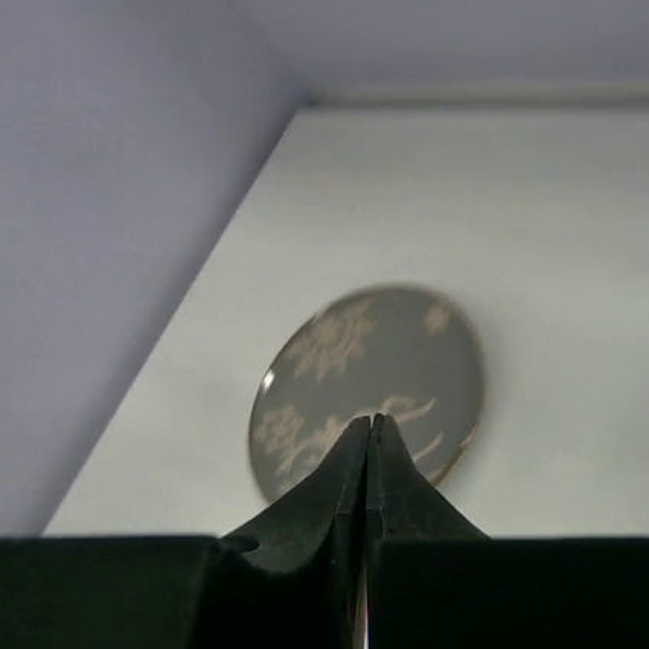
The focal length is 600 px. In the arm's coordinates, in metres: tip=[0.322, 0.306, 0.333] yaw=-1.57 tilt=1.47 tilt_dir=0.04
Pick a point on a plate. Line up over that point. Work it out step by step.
Plate: pixel (393, 349)
Spot straight below the gripper: (597, 619)
Gap right in the picture ≈ -0.120 m
Gap up in the picture ≈ 0.218 m
Picture right, in the arm's axes = (cos(yaw), sin(yaw)) = (cos(-1.57), sin(-1.57)) = (0.001, -1.000)
Picture up, in the arm's axes = (-sin(yaw), cos(yaw)) = (1.000, 0.001)
Move = gap right * picture right + gap up * picture up = -0.120 * (0.001, -1.000) + 0.218 * (1.000, 0.001) = (0.218, 0.120) m
New position = tip + move = (0.322, 0.306) + (0.218, 0.120) = (0.540, 0.426) m
Length of the move = sqrt(0.218^2 + 0.120^2) = 0.249 m
Lined up already (within 0.02 m)? 0.249 >= 0.02, so no
